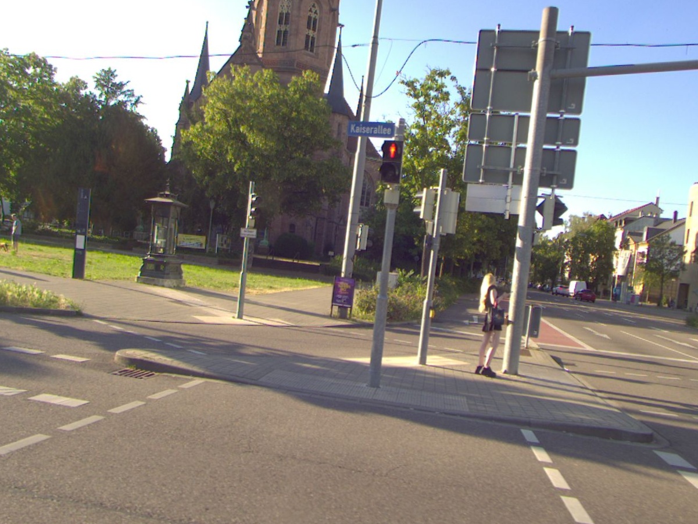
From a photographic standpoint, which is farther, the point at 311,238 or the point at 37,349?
the point at 311,238

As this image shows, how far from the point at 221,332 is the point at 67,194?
40.6m

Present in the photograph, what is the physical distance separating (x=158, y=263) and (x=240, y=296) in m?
3.04

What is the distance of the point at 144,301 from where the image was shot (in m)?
15.6

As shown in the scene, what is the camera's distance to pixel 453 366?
10725mm

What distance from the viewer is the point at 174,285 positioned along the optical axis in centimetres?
1987

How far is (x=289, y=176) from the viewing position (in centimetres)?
4037

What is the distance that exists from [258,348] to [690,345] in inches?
727

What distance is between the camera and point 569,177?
10.7 metres

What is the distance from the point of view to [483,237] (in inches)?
2237

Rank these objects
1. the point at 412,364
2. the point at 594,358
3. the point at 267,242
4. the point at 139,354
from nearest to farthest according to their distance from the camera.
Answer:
the point at 139,354
the point at 412,364
the point at 594,358
the point at 267,242

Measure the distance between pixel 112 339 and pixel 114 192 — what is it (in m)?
42.0

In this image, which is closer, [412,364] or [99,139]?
[412,364]

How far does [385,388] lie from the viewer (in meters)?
7.81

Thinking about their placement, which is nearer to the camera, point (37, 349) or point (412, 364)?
point (37, 349)

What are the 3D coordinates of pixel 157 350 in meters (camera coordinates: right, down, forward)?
(-3.07, 1.36, 9.06)

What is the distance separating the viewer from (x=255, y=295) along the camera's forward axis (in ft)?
72.6

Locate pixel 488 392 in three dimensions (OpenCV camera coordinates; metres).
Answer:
(2.03, 1.84, 8.38)

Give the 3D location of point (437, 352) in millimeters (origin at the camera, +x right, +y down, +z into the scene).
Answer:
(1948, 1940, 12677)

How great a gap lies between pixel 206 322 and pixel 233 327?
724 mm

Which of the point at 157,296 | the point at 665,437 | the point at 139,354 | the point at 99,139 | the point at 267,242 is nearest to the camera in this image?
the point at 665,437

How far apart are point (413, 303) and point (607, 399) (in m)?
12.6

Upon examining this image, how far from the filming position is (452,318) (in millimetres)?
24594
